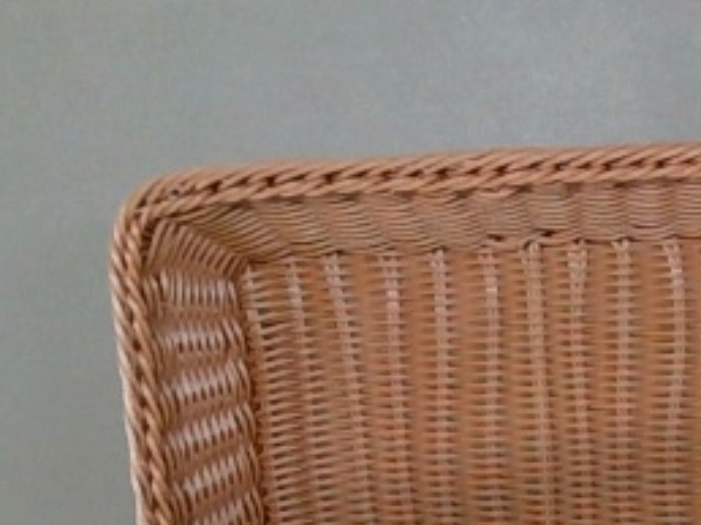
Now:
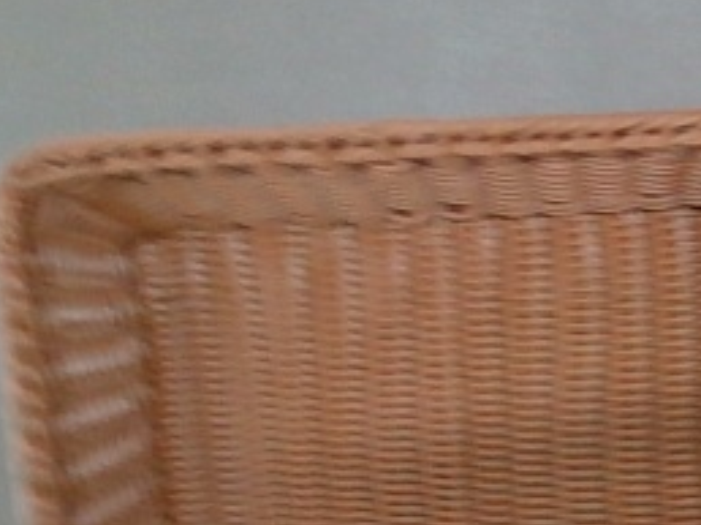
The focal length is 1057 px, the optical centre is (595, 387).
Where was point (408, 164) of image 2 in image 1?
[509, 191]
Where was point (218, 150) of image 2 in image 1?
[329, 179]
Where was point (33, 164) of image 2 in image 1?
[156, 194]
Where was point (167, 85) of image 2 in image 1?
[270, 119]
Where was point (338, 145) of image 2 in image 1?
[443, 173]
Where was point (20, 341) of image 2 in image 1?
[137, 362]
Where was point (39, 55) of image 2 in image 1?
[149, 92]
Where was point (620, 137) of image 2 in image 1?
out of view
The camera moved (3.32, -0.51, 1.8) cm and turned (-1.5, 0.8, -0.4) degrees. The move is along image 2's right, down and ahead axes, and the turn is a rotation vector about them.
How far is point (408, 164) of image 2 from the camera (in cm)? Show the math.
Match in image 1: (509, 191)
Lens distortion: small
Without the rotation = (509, 191) rotated by (1.5, -0.8, 0.4) degrees = (495, 161)
Shift in x = 495 - 408 = 87 px
Pixels from centre = 495 - 595 = -100 px
Depth = (focal length * move right - pixels from centre * move ahead) / shift = (1057 * 3.32 - (-100) * 1.8) / 87 = (3509.24 - (-180)) / 87 = 3689.24 / 87 = 42.4 cm
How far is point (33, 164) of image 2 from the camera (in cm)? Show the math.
Match in image 1: (156, 194)
Lens distortion: small
Without the rotation = (156, 194) rotated by (1.5, -0.8, 0.4) degrees = (138, 161)
Shift in x = 138 - 33 = 105 px
Pixels from centre = 138 - 595 = -457 px
Depth = (focal length * move right - pixels from centre * move ahead) / shift = (1057 * 3.32 - (-457) * 1.8) / 105 = (3509.24 - (-822.6)) / 105 = 4331.84 / 105 = 41.3 cm
